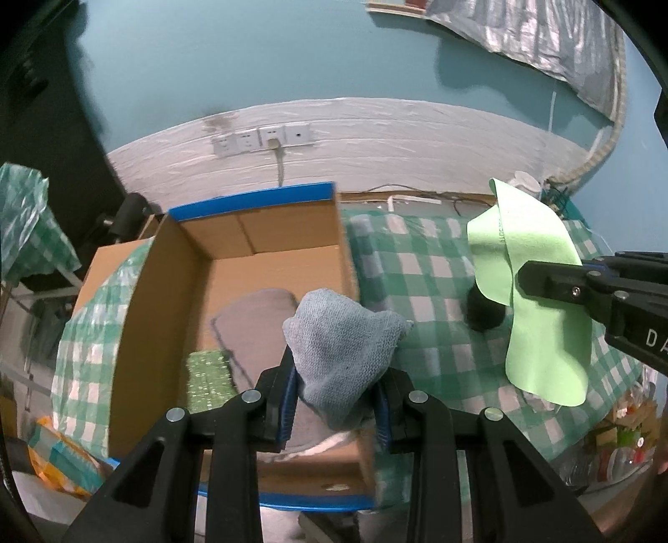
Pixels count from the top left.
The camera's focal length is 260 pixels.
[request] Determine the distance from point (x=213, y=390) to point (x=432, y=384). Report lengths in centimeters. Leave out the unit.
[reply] 24.0
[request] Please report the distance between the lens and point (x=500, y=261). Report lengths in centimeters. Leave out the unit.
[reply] 12.6
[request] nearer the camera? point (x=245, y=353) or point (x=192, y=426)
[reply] point (x=192, y=426)
